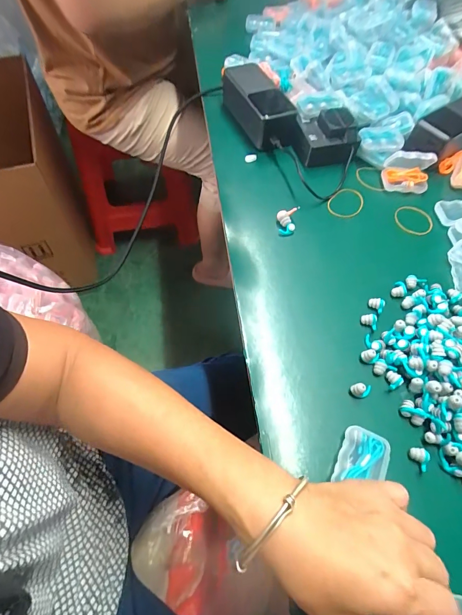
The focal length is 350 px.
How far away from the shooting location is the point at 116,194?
4.889ft

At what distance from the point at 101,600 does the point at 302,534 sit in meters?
0.229

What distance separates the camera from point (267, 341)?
0.334 metres

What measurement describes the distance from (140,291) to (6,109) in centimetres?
66.4

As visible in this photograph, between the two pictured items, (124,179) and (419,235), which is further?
(124,179)

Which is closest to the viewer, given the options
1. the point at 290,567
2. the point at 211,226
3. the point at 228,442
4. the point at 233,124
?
the point at 290,567

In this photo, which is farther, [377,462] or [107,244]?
[107,244]

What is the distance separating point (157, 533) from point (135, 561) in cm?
3.5

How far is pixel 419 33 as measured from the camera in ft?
1.720

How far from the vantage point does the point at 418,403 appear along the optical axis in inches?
12.03

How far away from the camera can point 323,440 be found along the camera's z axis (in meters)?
0.292

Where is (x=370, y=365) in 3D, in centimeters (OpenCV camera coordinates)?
(13.1, 5.5, 32.5)

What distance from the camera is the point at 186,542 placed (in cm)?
45.4

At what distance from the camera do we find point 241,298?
0.357 metres

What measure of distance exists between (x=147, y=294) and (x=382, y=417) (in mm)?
974

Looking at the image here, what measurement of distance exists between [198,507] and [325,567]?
0.992 ft

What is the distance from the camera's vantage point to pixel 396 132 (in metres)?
0.450

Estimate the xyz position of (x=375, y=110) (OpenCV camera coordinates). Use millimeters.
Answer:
(193, -264, 464)

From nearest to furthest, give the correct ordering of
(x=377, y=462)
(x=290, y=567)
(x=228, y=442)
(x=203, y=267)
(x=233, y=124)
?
(x=290, y=567) → (x=228, y=442) → (x=377, y=462) → (x=233, y=124) → (x=203, y=267)

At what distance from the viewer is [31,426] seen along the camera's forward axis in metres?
0.294

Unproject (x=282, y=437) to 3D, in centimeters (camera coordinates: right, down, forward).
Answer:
(4.3, 10.9, 29.1)

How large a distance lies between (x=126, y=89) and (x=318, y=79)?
463 mm

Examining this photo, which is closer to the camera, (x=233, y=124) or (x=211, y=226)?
(x=233, y=124)
